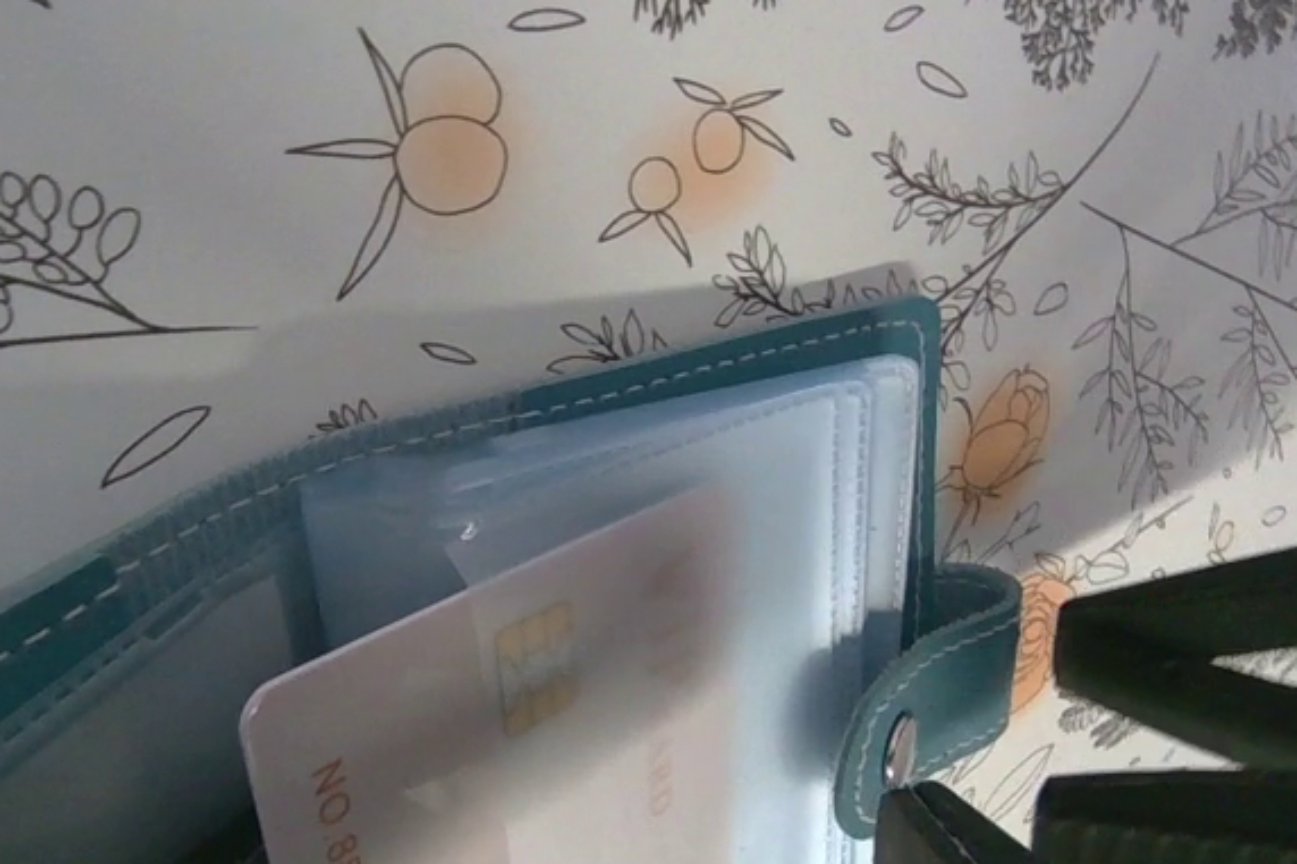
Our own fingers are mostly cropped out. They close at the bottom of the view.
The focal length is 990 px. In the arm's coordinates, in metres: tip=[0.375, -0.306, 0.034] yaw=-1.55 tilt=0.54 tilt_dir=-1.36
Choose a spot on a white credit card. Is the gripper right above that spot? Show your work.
White credit card: pixel (486, 754)
Spot straight below the gripper: (593, 803)
Gap right in the picture: about -0.012 m
Gap up in the picture: about 0.011 m
Picture right, in the arm's axes = (cos(yaw), sin(yaw)) = (cos(-1.55), sin(-1.55)) = (0.021, -1.000)
Picture up, in the arm's axes = (-sin(yaw), cos(yaw)) = (1.000, 0.021)
Move = gap right * picture right + gap up * picture up = -0.012 * (0.021, -1.000) + 0.011 * (1.000, 0.021) = (0.011, 0.012) m
Goal = tip + move = (0.375, -0.306) + (0.011, 0.012) = (0.386, -0.294) m
Distance to move = sqrt(0.011^2 + 0.012^2) = 0.016 m
Lined up (within 0.02 m)? 0.016 < 0.02, so yes
